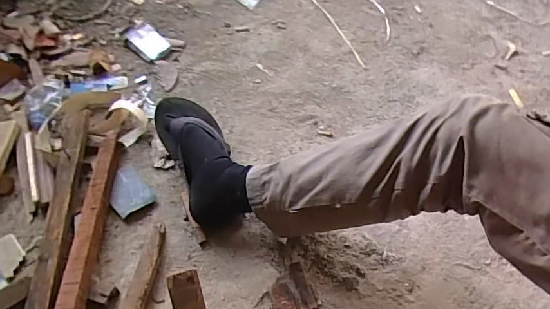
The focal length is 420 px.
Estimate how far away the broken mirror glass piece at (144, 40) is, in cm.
100.0
